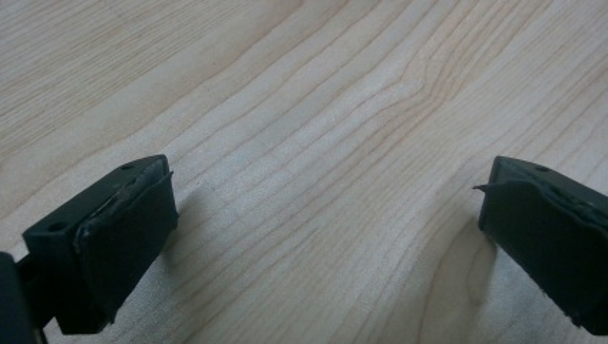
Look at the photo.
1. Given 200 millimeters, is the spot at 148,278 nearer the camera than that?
Yes
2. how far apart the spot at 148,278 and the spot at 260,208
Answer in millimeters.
approx 38 millimeters
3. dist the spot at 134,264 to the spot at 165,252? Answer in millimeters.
About 25 millimeters.
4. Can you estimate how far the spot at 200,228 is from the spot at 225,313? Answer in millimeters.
About 26 millimeters, straight-line.
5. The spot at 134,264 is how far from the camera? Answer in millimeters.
I'd estimate 68 millimeters.
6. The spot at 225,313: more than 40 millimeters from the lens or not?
Yes
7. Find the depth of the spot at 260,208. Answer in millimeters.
Approximately 97 millimeters.
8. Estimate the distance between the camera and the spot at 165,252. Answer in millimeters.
The spot at 165,252 sits about 92 millimeters away.
